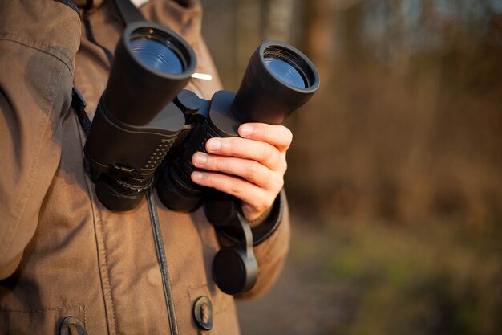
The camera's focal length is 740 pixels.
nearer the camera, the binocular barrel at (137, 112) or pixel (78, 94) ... binocular barrel at (137, 112)
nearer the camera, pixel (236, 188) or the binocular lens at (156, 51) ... binocular lens at (156, 51)
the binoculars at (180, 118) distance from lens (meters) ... 0.633
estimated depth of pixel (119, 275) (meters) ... 0.669
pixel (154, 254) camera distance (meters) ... 0.696
